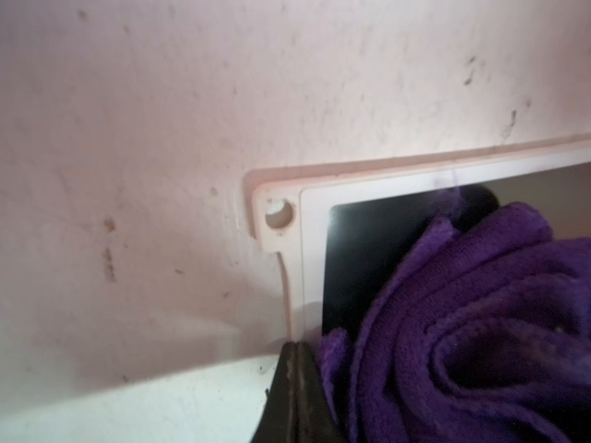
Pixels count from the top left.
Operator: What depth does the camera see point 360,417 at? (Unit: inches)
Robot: It's 3.4 in away.
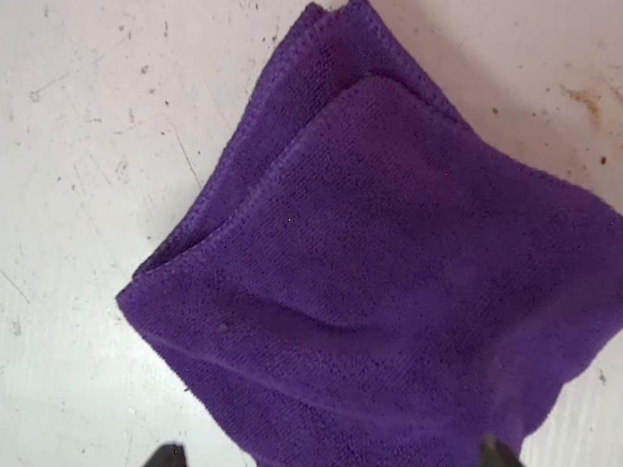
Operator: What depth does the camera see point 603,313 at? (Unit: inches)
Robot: It's 6.8 in away.
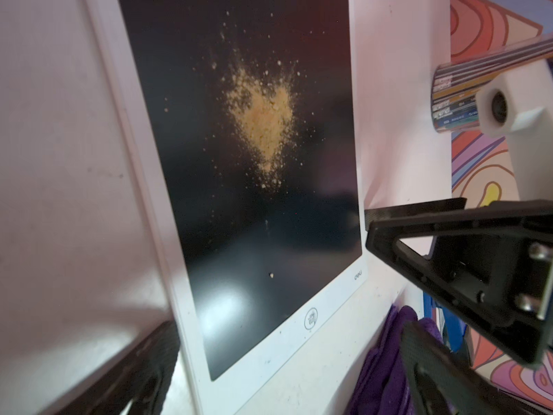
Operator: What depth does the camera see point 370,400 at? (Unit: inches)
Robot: It's 8.1 in away.
